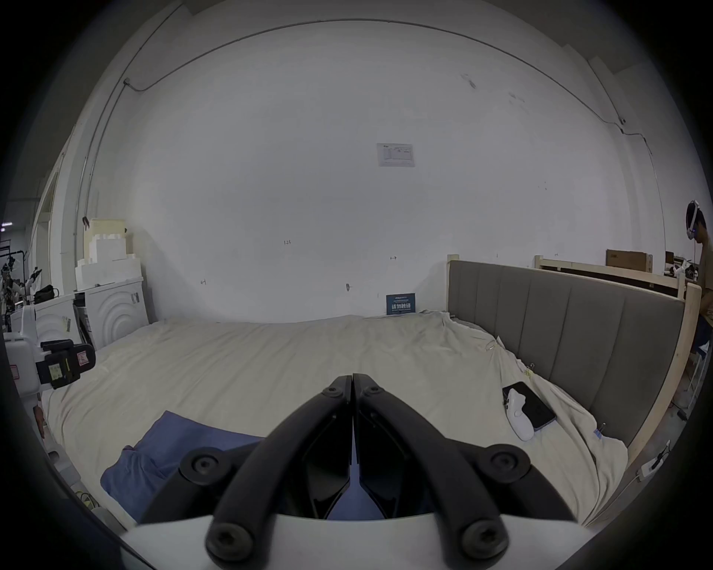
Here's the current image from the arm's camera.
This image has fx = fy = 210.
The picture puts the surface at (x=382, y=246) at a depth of 46.4 in.
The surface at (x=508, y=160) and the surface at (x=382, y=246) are 46.5 in apart.
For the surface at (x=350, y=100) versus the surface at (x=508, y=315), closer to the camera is the surface at (x=508, y=315).
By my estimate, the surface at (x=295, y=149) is 42.3 in from the camera.
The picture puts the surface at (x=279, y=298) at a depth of 47.4 in.
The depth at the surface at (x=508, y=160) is 43.0 in.
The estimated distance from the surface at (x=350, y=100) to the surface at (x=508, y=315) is 58.2 in.
